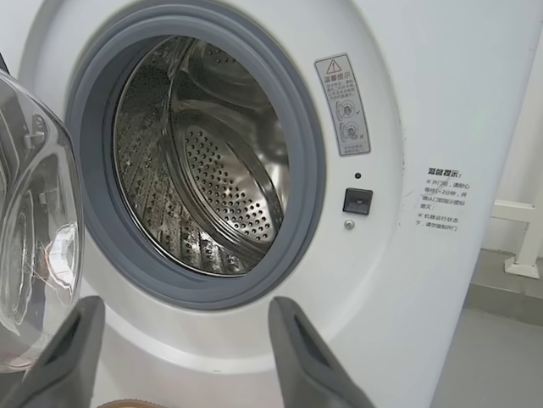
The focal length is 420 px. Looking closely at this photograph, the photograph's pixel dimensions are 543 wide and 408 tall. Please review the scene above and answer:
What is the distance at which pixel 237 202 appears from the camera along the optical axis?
88.3 centimetres

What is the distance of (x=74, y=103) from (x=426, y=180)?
0.405m

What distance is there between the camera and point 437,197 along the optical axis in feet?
1.213

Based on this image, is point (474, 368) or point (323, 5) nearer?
point (323, 5)

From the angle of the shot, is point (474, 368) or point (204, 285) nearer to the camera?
point (204, 285)

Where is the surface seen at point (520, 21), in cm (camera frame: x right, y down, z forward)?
(15.7, -11.5, 32.8)

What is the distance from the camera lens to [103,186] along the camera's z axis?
0.575 meters

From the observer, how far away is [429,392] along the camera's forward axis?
16.11 inches

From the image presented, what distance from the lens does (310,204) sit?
0.425m

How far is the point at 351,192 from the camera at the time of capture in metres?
0.410

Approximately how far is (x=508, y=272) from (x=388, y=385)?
0.979 meters

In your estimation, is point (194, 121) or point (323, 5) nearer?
point (323, 5)

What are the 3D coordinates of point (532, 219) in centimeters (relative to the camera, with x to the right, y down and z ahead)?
(65.6, 4.8, 123.8)

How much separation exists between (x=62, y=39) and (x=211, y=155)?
1.384 feet

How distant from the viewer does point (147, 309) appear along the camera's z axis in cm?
55.2

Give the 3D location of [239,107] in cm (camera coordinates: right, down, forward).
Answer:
(-6.6, -18.0, 83.1)

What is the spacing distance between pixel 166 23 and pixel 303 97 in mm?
160

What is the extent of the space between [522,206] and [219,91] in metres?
0.889

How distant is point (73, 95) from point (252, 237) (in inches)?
18.92

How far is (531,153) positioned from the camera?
1.289 m

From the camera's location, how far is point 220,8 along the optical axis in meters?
0.415

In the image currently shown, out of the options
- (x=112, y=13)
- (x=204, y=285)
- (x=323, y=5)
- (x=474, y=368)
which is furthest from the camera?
(x=474, y=368)

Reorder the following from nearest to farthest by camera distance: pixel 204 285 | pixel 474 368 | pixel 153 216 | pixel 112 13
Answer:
pixel 112 13, pixel 204 285, pixel 153 216, pixel 474 368
